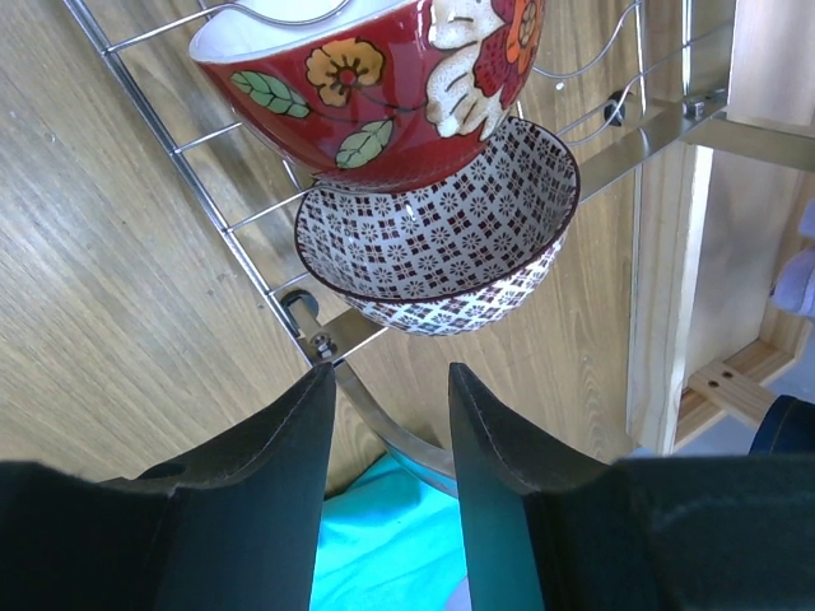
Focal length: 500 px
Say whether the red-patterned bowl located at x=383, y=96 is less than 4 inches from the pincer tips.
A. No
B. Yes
B
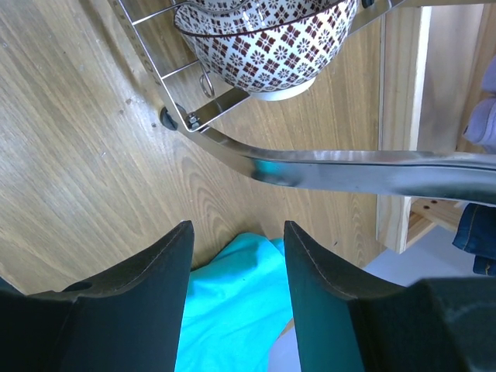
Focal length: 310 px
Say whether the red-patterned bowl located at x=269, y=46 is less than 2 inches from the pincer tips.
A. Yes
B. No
B
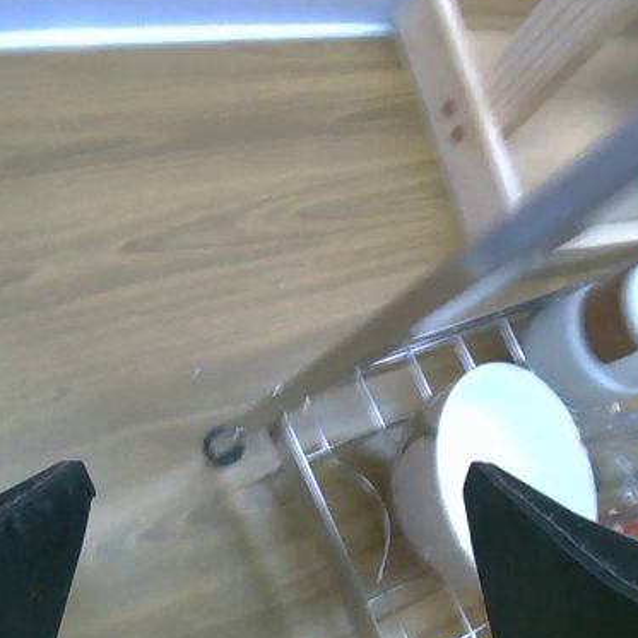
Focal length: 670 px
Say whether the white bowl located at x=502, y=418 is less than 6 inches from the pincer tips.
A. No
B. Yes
A
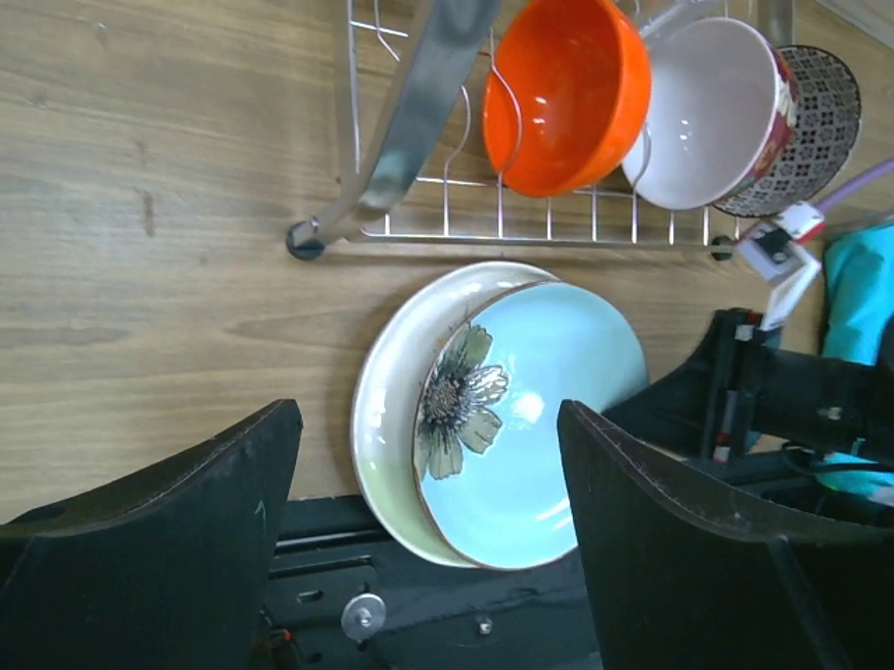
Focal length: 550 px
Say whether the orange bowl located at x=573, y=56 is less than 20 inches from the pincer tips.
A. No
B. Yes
B
